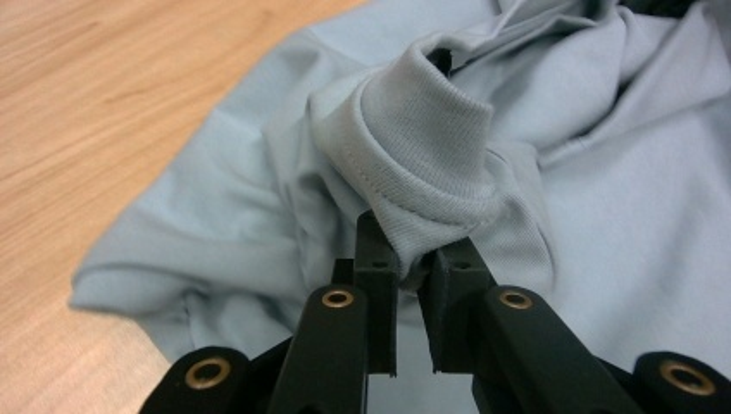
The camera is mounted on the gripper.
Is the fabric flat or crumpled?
Crumpled
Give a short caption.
Robot gripper pinching a garment's ribbed edge
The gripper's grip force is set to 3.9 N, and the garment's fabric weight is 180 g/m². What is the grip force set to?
The grip force is set to 3.9 N.
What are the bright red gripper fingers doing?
The fingers are black, not red; they're pinching fabric.
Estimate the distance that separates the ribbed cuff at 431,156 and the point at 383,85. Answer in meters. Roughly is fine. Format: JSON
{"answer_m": 0.02}
